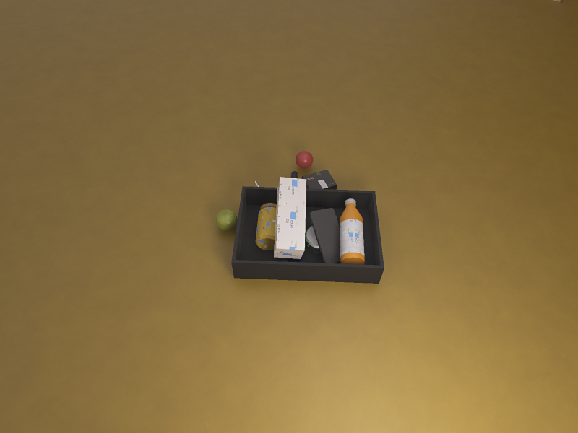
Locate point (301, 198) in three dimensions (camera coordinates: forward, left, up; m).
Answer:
(1.105, -0.033, 0.046)

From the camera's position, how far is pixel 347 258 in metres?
1.083

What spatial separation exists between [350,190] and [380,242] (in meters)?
0.192

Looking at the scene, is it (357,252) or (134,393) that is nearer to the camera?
(134,393)

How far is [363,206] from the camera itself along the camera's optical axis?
1270 mm

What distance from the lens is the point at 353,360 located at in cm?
99.3

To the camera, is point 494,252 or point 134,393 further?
point 494,252

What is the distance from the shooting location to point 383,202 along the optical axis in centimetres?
130.0

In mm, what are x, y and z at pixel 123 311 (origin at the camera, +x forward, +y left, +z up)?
(1065, 411, -236)

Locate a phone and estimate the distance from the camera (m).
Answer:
(326,234), 1.153 m

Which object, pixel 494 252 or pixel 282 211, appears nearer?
pixel 282 211

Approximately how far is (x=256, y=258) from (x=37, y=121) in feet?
3.251

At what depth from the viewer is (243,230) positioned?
121.8 centimetres

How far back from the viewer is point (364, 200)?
1248 millimetres

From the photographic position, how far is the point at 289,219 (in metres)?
1.078

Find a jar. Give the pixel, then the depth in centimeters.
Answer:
(266, 226), 114.7 centimeters

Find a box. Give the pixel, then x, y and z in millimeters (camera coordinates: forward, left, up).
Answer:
(290, 218), at (1079, -5, -5)

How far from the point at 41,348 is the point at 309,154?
88.8 centimetres

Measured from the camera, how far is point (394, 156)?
142.9cm

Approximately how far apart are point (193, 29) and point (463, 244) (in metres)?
1.504
